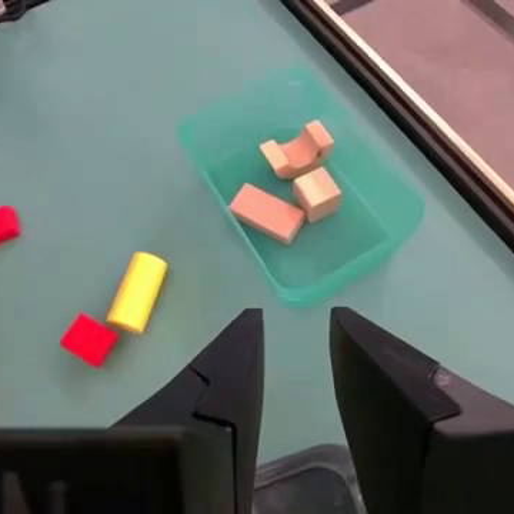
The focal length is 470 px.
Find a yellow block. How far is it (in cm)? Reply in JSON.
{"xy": [137, 294], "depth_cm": 37.0}
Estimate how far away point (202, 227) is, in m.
0.420
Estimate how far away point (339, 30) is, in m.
0.495
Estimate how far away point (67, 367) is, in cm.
37.6
